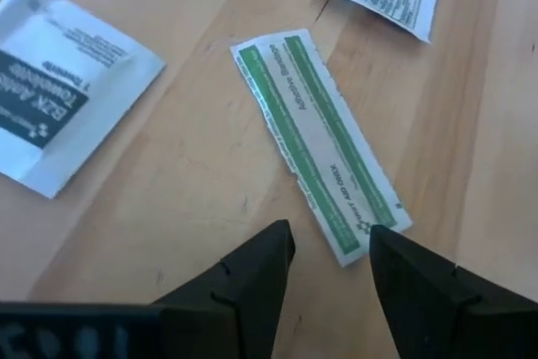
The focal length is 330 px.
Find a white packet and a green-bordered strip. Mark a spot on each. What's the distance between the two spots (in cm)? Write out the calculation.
White packet: at (44, 93), depth ~ 8.7 cm
Green-bordered strip: at (315, 140), depth ~ 9.6 cm
Difference across the image ~ 7.5 cm
Depth difference = 9.6 - 8.7 = 0.9 cm
Total distance = sqrt(difference across the image**2 + depth difference**2) = sqrt(7.5**2 + 0.9**2) = 7.6 cm
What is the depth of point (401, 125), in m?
0.10
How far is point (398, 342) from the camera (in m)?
0.09
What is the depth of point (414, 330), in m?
0.08
